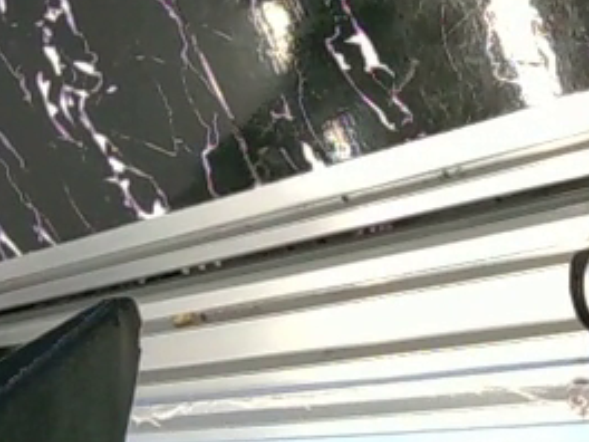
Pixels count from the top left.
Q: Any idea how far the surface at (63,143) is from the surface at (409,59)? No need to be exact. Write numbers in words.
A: Twenty centimetres.
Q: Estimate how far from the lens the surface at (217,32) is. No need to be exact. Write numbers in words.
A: Thirty-six centimetres.
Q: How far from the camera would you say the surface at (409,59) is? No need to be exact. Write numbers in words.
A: Thirty-two centimetres.
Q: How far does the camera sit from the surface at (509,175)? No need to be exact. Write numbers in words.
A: Thirty-two centimetres.
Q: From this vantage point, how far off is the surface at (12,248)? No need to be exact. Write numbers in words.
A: Fifty-two centimetres.
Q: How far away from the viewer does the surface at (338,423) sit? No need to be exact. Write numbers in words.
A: Forty-three centimetres.
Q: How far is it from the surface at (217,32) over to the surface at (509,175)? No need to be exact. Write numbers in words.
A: Thirteen centimetres.
